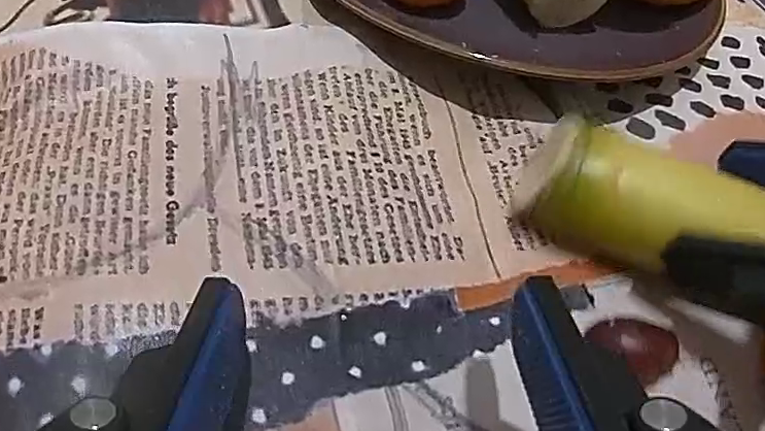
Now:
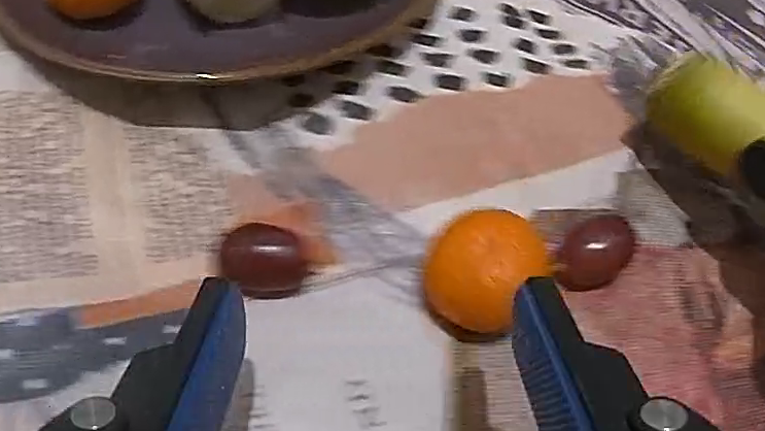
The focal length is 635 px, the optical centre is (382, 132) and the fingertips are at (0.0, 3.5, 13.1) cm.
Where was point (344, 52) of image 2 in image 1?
[668, 66]
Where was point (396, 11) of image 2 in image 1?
[704, 34]
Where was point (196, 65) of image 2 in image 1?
[551, 62]
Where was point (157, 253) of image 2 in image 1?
[515, 240]
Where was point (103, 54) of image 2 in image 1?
[457, 41]
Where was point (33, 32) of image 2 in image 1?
[375, 10]
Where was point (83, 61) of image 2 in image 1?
[449, 45]
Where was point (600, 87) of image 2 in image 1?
out of view
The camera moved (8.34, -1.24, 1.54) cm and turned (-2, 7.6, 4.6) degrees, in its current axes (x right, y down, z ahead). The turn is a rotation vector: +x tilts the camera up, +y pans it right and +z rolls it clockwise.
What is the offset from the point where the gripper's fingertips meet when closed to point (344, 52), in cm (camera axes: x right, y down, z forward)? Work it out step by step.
Same point in image 1: (668, 66)
Lens distortion: too large to triangulate
Depth ~ 20.0 cm
Right of the camera = (x - centre x) * depth / focal length = (344 - 382) * 20.0 / 635 = -1.2 cm
Down from the camera = (y - centre y) * depth / focal length = (52 - 132) * 20.0 / 635 = -2.5 cm
Offset = (right, down, depth) - fingertips = (-1.2, -2.5, 20.0) - (0.0, 3.5, 13.1) = (-1.2, -6.0, 6.9) cm
If I closed now, would that point be between the fingertips? no
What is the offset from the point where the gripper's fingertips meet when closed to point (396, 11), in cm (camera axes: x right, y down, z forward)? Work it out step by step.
Same point in image 1: (704, 34)
Lens distortion: too large to triangulate
Depth ~ 21.9 cm
Right of the camera = (x - centre x) * depth / focal length = (396 - 382) * 21.9 / 635 = 0.5 cm
Down from the camera = (y - centre y) * depth / focal length = (11 - 132) * 21.9 / 635 = -4.2 cm
Offset = (right, down, depth) - fingertips = (0.5, -4.2, 21.9) - (0.0, 3.5, 13.1) = (0.5, -7.7, 8.8) cm
If I closed now, would that point be between the fingertips? no
